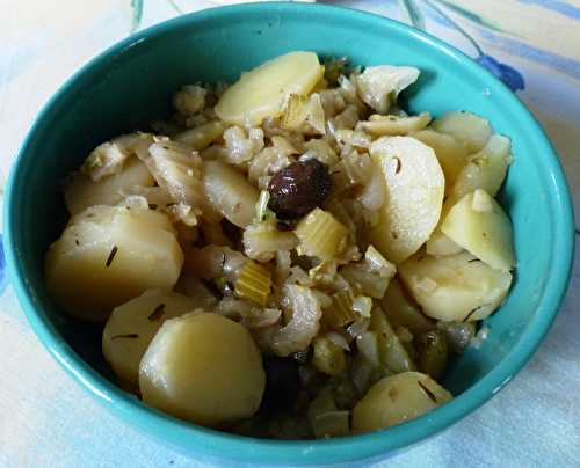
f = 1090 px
Q1. The cooked potato chunk seen at x=111, y=260 is how far from the camera (cm)? Digits only.
A1. 33.3

Q2. From where this photo was taken, how far away is the dark brown olive seen at x=299, y=189 (cm)? Digits only.
A2. 34.0

Q3. depth from camera for the point at x=11, y=133
[cm] Digits only.
A3. 42.7

Q4. Compare the depth of the point at x=15, y=99 and the point at x=40, y=158; which is closer to the camera?
A4. point at x=40, y=158

